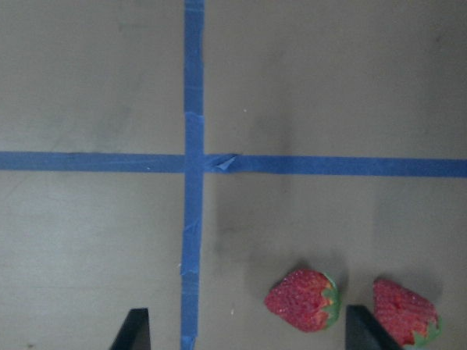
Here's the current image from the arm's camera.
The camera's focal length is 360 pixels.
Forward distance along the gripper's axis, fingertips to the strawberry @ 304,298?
2.4 centimetres.
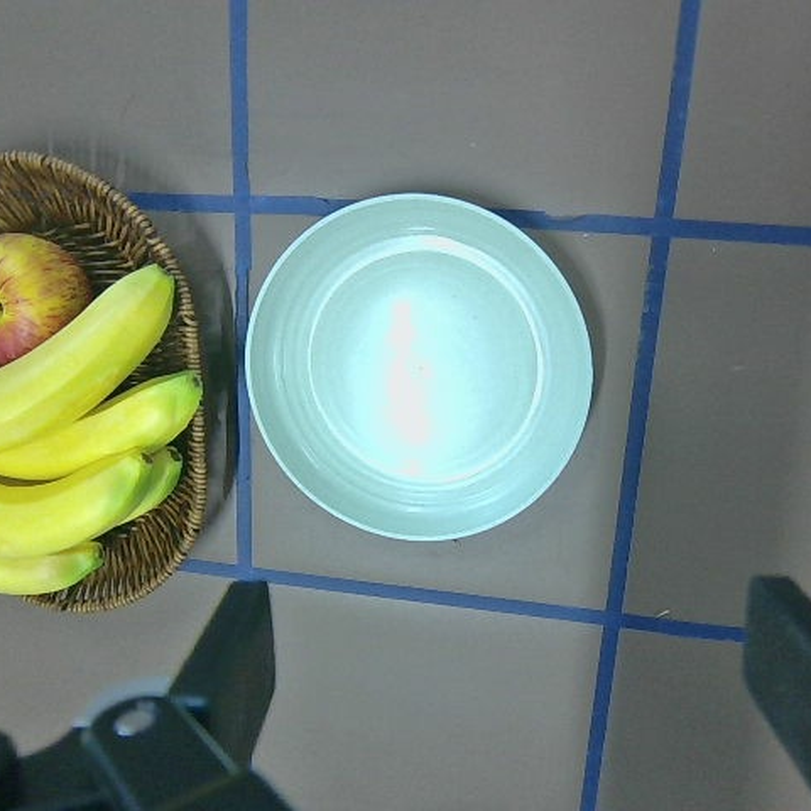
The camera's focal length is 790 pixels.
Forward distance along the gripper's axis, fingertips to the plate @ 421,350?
30.2 centimetres.
